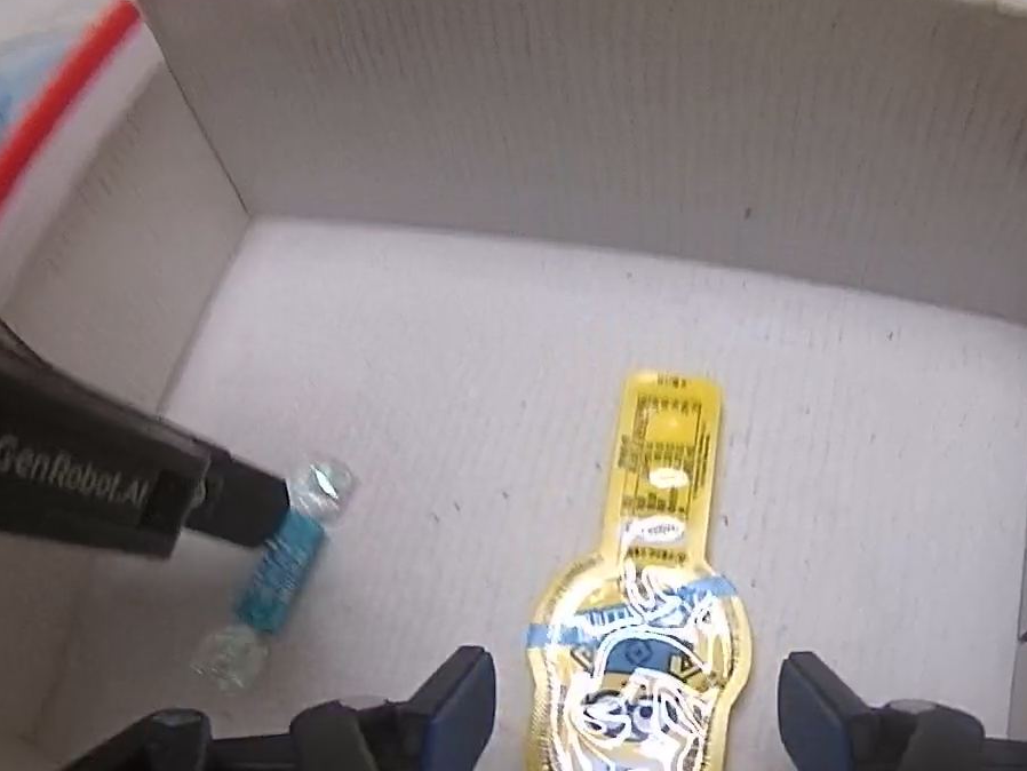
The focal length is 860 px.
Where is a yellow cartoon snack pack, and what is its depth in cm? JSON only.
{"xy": [641, 638], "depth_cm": 19.9}
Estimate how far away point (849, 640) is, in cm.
20.8
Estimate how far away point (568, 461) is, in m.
0.232
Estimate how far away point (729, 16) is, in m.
0.175
